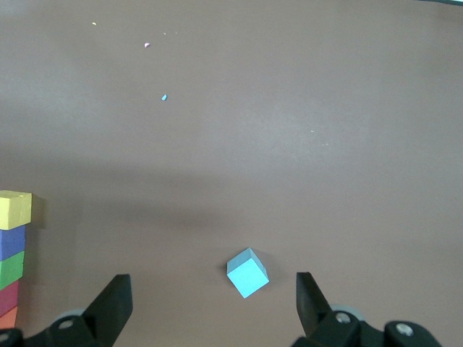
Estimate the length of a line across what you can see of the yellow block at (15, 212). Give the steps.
True span ≈ 7.0 cm
Endpoints: (15, 191), (15, 226)
Span in pixels = 226 − 191 = 35 px
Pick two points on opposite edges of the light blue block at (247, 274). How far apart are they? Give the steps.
True span ≈ 7.3 cm
Endpoints: (236, 257), (257, 288)
Span in pixels = √((257 − 236)² + (288 − 257)²) = 37 px
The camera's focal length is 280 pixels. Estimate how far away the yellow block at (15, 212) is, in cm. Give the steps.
Distance from the camera = focal length × true span ÷ span in pixels = 280 × 7.0 ÷ 35 = 56.0 cm
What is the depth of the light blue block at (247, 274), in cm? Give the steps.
Distance from the camera = focal length × true span ÷ span in pixels = 280 × 7.3 ÷ 37 = 55.2 cm
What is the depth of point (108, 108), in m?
0.565
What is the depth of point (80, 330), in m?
0.099
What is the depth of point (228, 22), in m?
0.549
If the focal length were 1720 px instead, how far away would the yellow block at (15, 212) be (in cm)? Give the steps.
Distance from the camera = focal length × true span ÷ span in pixels = 1720 × 7.0 ÷ 35 = 344.0 cm
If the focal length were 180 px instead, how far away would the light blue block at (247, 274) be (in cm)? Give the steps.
Distance from the camera = focal length × true span ÷ span in pixels = 180 × 7.3 ÷ 37 = 35.5 cm
